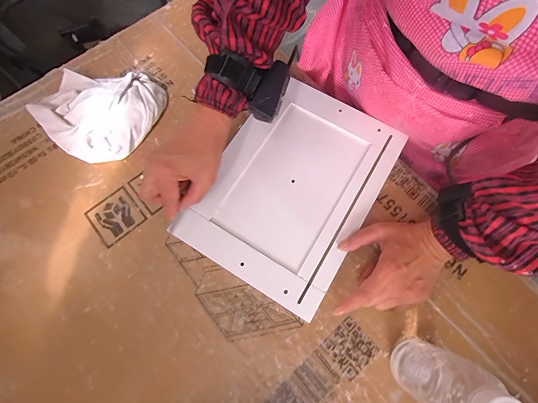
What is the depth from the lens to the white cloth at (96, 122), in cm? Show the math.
Opposite edges: (26, 106), (167, 106)
Physical span across the line of sight: about 20.9 cm
Apparent span = 167 - 26 = 141 px
Focal length: about 310 px
Depth = focal length * physical span / apparent span = 310 * 20.9 / 141 = 46.0 cm
